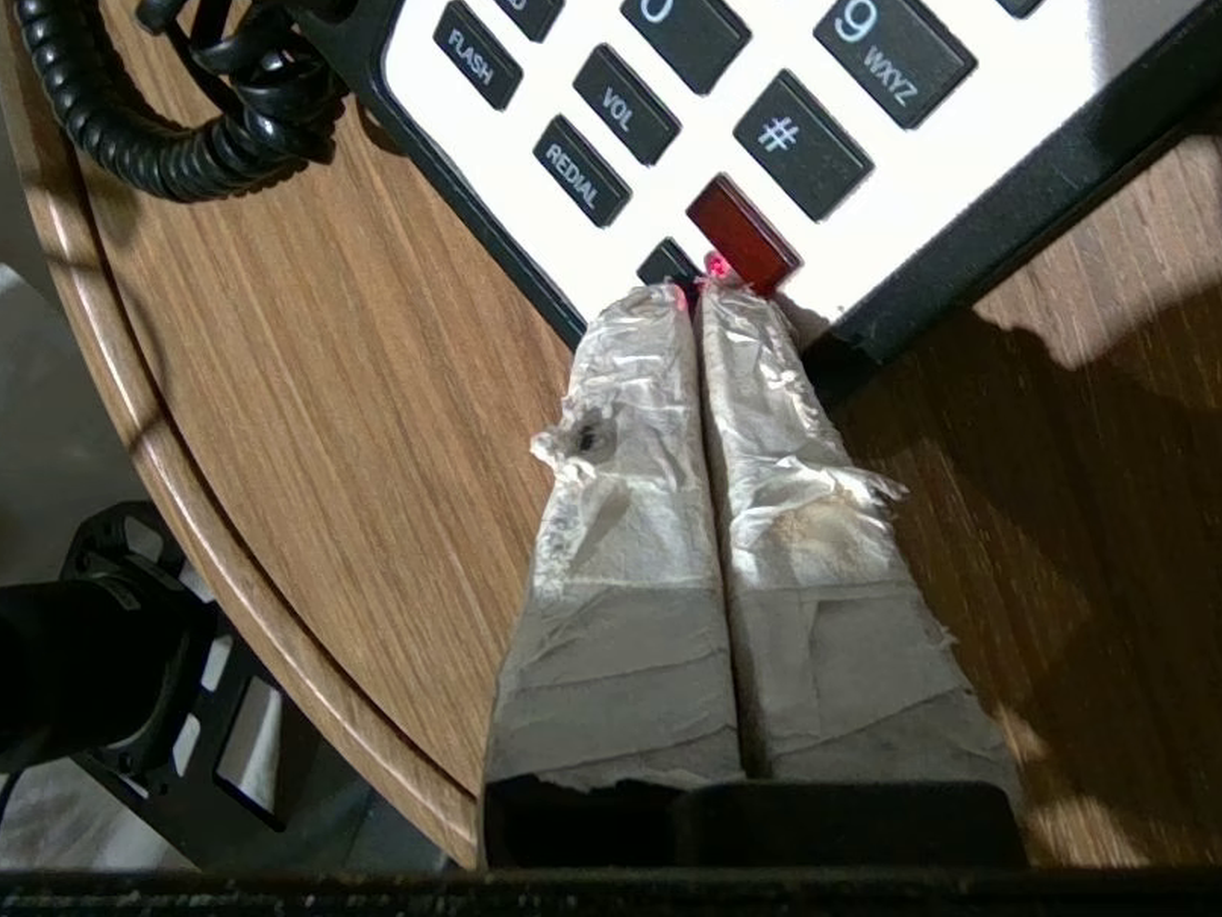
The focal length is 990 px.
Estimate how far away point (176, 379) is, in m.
0.27
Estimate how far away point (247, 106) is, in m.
0.17
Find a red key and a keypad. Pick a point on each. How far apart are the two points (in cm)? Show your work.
Red key: at (743, 235), depth ≈ 12.1 cm
Keypad: at (695, 25), depth ≈ 11.4 cm
Offset across the image ≈ 2.4 cm
Depth offset = 12.1 - 11.4 = 0.7 cm
Total distance = √(offset across the image² + depth offset²) = √(2.4² + 0.7²) = 2.5 cm
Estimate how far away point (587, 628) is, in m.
0.08
